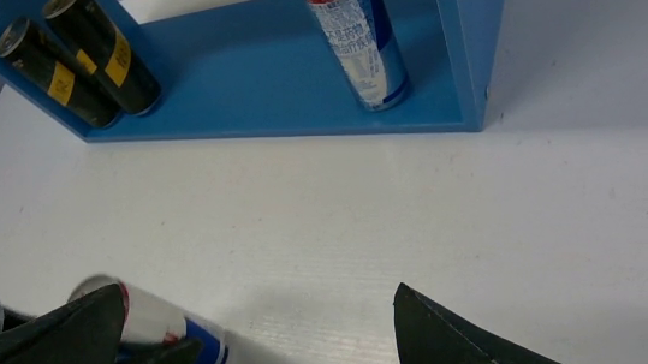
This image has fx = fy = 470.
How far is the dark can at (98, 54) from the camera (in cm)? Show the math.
Physical size ≈ 5.5 cm
Endpoints: (85, 66), (123, 34)
Size in pixels = √((123 − 85)² + (66 − 34)²) = 50 px
Depth = focal length × physical size ÷ size in pixels = 470 × 5.5 ÷ 50 = 51.7 cm
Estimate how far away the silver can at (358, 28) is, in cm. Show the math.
Physical size ≈ 4.8 cm
Endpoints: (327, 39), (388, 18)
Size in pixels = √((388 − 327)² + (39 − 18)²) = 65 px
Depth = focal length × physical size ÷ size in pixels = 470 × 4.8 ÷ 65 = 34.7 cm
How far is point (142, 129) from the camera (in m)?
0.585
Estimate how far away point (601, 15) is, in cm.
37.2
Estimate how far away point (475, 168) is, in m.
0.371
